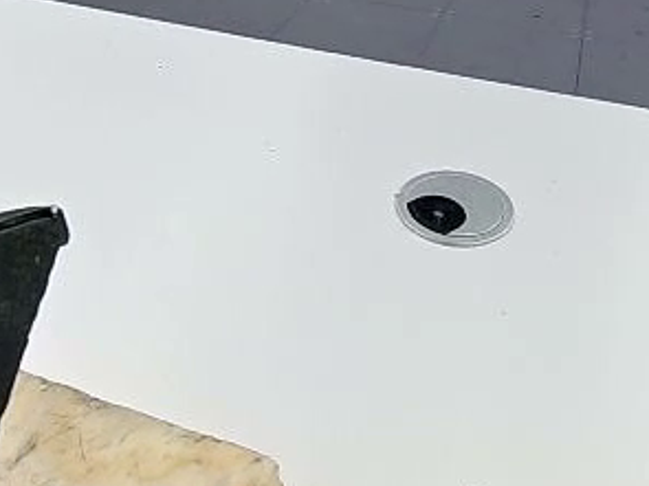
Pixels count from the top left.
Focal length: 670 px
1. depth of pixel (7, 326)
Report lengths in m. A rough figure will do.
0.09 m
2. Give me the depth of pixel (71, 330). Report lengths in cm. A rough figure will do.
27 cm
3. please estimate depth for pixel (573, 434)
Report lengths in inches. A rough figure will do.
9 in
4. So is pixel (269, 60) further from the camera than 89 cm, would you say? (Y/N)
N
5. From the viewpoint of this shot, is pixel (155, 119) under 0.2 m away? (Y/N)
N
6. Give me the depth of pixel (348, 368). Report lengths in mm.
256 mm
